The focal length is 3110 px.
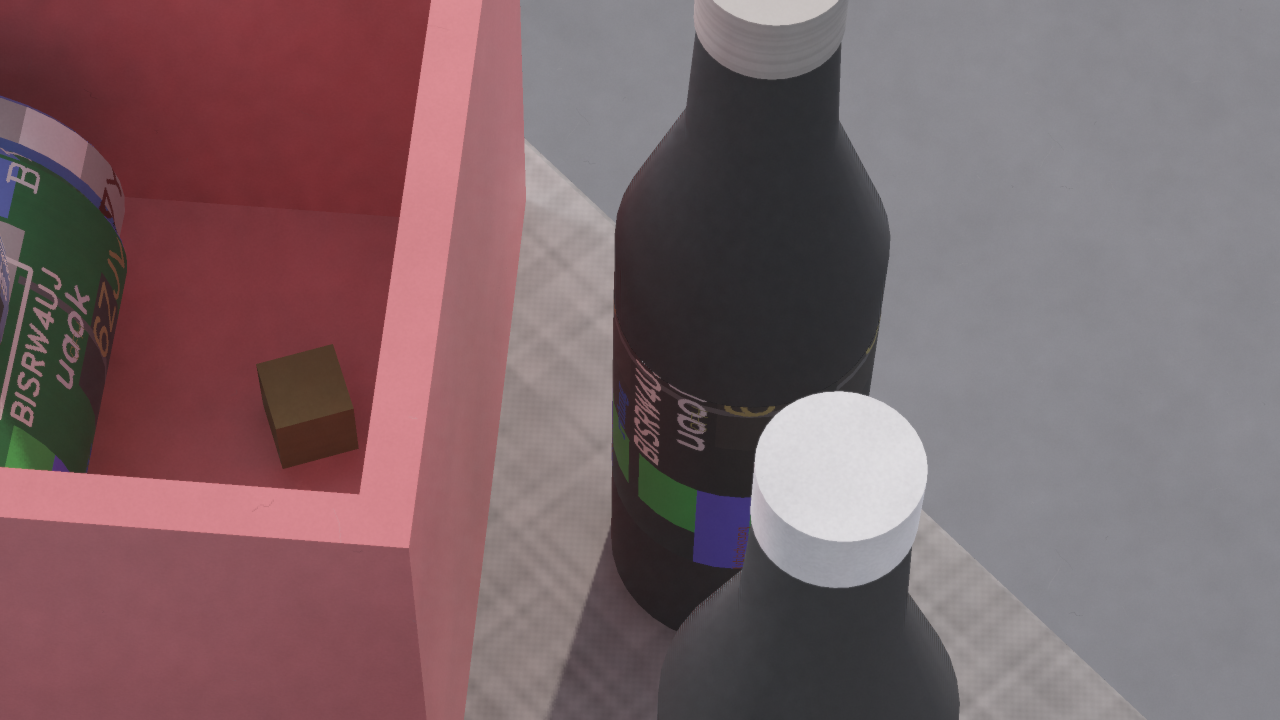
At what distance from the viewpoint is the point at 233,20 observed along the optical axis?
2.535 feet

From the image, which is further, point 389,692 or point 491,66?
point 491,66

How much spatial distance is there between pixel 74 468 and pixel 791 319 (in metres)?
0.190

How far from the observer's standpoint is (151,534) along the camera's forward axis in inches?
23.71

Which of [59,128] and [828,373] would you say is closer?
[828,373]

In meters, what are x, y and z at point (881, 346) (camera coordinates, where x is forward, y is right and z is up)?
(1.825, 0.142, 0.008)

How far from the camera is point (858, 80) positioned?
192.7 centimetres

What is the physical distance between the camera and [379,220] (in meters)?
0.840

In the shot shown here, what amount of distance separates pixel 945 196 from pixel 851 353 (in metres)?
1.214

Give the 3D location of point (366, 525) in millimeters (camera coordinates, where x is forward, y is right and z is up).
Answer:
(601, -53, -32)

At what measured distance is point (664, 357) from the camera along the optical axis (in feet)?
2.217

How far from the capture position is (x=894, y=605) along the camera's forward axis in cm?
56.4

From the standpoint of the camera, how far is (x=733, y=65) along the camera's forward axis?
60.3 centimetres

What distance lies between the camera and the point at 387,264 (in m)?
0.833

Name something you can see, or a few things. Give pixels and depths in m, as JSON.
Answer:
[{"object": "block", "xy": [307, 406], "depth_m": 0.786}]

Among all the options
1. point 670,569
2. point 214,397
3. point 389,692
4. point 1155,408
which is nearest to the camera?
point 389,692

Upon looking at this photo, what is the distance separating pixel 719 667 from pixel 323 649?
94mm

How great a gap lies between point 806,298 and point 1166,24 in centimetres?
134.6
